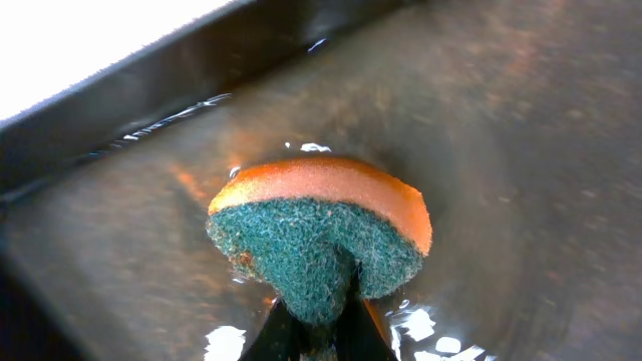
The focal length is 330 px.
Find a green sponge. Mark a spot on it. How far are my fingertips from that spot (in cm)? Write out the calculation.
Where the fingertips would meet: at (318, 296), depth ≈ 9.5 cm
Green sponge: at (297, 242), depth ≈ 7.9 cm
Ahead = object depth - fingertip depth = 7.9 - 9.5 = -1.6 cm
Right of the fingertips ≈ -0.5 cm
Down from the fingertips ≈ -1.9 cm
Distance = sqrt(ahead^2 + right^2 + down^2) = sqrt((-1.6)^2 + (-0.5)^2 + (-1.9)^2) = 2.5 cm
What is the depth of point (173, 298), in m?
0.11
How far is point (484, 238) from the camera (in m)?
0.11
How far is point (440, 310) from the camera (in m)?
0.12
